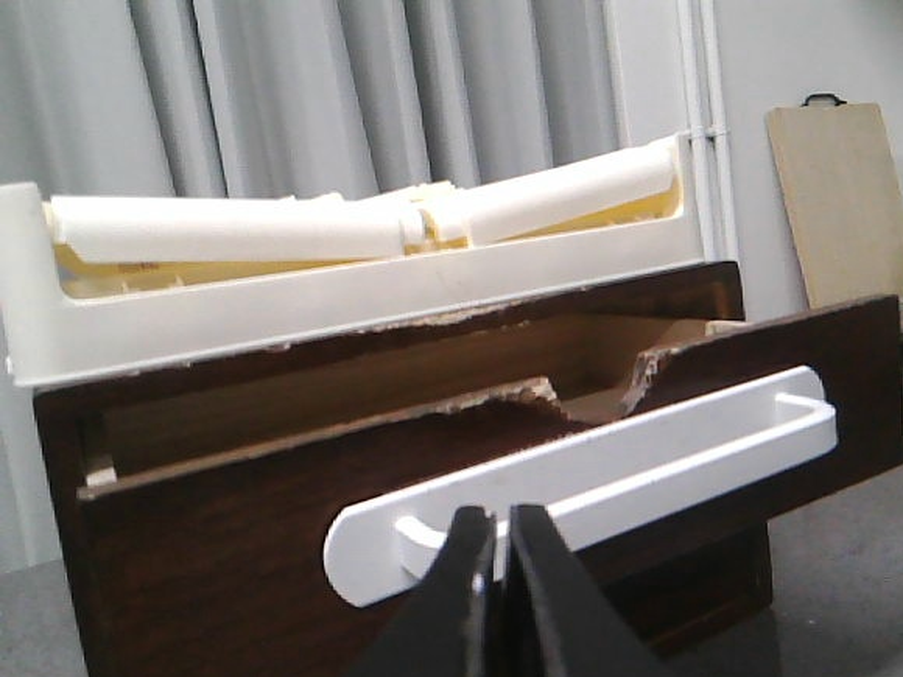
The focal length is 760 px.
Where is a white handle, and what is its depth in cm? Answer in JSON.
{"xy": [569, 478], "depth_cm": 25.2}
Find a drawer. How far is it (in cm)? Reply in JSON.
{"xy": [203, 478], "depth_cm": 20.3}
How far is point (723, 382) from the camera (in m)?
0.29
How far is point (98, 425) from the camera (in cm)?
27.7
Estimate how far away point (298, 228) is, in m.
0.32
